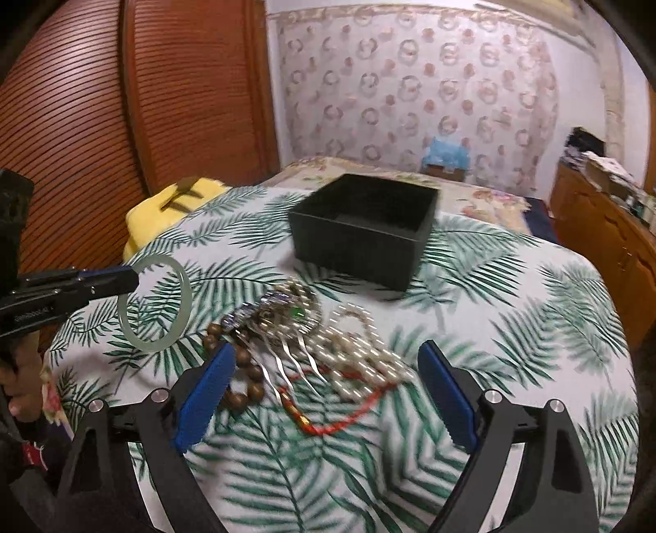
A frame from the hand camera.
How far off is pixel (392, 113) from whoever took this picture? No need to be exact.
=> 165 centimetres.
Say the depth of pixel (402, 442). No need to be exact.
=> 13 centimetres.
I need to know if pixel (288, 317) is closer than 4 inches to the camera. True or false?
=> False.
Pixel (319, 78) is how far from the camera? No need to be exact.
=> 164 centimetres.
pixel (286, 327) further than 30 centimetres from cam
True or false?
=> False.
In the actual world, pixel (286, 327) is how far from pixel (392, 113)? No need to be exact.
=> 205 centimetres.
